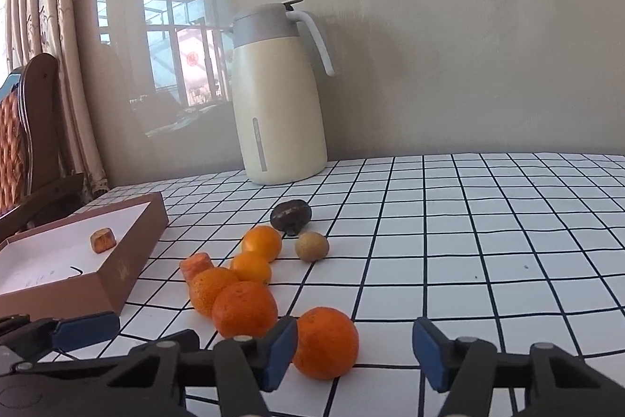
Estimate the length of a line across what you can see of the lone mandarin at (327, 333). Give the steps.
Actual size ≈ 3.8 cm
Endpoints: (323, 380), (330, 307)
Size in pixels = sqrt((330 - 323)^2 + (380 - 307)^2) = 73 px
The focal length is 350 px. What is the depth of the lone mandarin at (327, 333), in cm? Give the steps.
Distance from the camera = focal length * actual size / size in pixels = 350 * 3.8 / 73 = 18.2 cm
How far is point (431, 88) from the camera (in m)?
0.521
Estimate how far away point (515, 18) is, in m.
0.437
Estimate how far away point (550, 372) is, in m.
0.071
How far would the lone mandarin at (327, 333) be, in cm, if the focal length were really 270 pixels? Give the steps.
Distance from the camera = focal length * actual size / size in pixels = 270 * 3.8 / 73 = 14.1 cm
